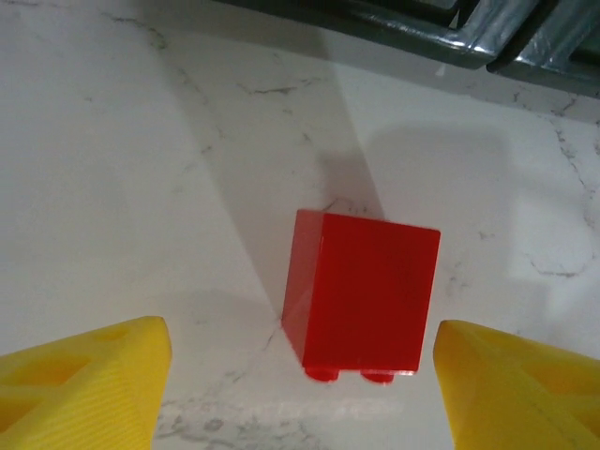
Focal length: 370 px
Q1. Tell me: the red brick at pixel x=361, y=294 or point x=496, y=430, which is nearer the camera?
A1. point x=496, y=430

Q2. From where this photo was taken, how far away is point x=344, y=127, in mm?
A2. approx. 119 millimeters

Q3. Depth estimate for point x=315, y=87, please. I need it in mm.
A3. approx. 116 millimeters

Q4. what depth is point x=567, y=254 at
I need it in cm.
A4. approx. 14.2 centimeters

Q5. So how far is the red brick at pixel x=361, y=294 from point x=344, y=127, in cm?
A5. approx. 5.6 centimeters

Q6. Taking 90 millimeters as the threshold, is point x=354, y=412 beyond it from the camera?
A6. yep

